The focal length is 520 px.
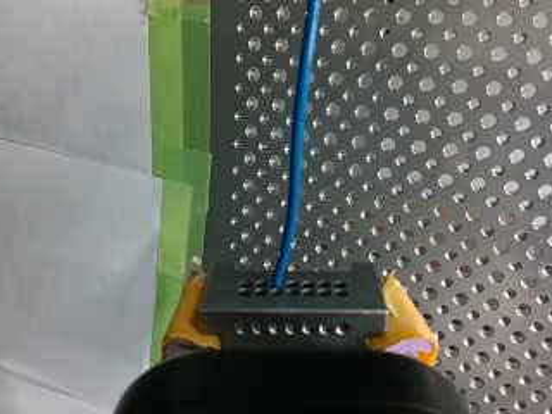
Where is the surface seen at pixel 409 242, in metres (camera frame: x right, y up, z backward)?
(0.093, -0.025, -0.359)

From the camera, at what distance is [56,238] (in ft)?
1.563

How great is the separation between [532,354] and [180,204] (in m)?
0.279

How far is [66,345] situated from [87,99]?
0.242 meters

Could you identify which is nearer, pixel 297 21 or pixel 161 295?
pixel 297 21

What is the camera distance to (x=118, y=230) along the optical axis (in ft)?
1.461

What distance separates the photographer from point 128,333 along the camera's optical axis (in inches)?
18.38

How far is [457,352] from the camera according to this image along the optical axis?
36.7 cm

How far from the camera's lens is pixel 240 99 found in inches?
14.94

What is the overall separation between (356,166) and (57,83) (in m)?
0.256

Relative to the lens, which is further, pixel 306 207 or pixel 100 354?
pixel 100 354

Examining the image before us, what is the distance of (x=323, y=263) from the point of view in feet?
1.260

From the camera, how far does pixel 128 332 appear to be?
1.530ft

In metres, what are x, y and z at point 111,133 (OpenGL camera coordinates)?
(-0.133, 0.059, -0.425)

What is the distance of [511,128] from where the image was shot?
0.323m

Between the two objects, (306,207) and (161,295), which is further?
(161,295)

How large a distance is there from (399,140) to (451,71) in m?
0.053

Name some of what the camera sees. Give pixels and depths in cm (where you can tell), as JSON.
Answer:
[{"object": "dark grey perforated connector block", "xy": [292, 290]}, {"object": "perforated metal table", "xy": [476, 173], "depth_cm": 33.5}]
